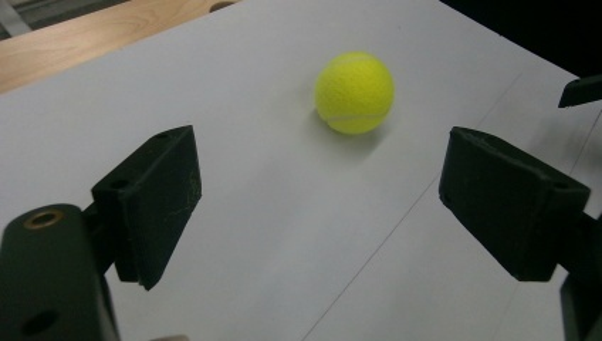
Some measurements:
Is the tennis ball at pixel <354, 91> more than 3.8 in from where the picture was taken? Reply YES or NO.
YES.

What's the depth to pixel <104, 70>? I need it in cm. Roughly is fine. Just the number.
28

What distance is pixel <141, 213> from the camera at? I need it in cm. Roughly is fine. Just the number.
7

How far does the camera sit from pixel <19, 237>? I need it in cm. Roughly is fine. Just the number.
6

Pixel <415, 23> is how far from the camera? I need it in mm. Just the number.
406

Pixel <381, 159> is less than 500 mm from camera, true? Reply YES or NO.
YES.

